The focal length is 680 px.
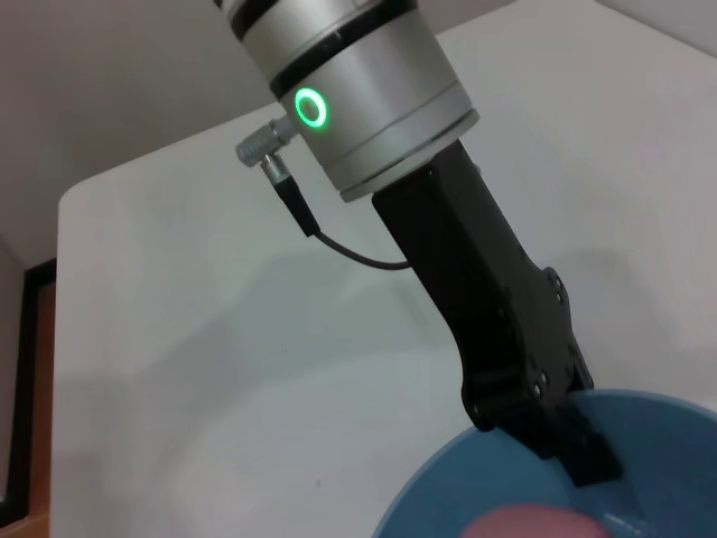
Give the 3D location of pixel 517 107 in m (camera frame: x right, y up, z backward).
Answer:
(0.134, 0.145, -0.606)

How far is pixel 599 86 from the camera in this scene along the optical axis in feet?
1.951

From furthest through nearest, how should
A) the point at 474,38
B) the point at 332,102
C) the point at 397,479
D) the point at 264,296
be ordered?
the point at 474,38, the point at 264,296, the point at 397,479, the point at 332,102

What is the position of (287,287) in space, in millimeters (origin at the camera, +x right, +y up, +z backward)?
(-59, -13, -505)

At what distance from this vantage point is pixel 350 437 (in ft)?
1.286

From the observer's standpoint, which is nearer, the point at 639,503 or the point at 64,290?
the point at 639,503

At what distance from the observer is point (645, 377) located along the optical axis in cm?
37.3

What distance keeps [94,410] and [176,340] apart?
0.071 metres

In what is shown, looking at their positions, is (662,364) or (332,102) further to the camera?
(662,364)

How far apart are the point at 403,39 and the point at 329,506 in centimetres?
24.7

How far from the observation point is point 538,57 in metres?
0.659

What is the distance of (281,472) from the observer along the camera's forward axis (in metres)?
0.387

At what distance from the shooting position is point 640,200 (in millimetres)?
477

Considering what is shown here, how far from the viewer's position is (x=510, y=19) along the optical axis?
0.735 metres

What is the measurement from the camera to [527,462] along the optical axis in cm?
29.5

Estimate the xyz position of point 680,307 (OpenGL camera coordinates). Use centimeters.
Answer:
(18.4, -2.2, -40.1)

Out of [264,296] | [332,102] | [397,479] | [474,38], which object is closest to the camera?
[332,102]

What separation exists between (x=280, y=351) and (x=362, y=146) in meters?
0.258

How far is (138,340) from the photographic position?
0.505 m

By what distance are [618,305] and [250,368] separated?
0.781ft

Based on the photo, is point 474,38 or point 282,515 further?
point 474,38

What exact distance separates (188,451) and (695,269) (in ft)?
1.077

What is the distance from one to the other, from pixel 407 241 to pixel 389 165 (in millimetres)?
30
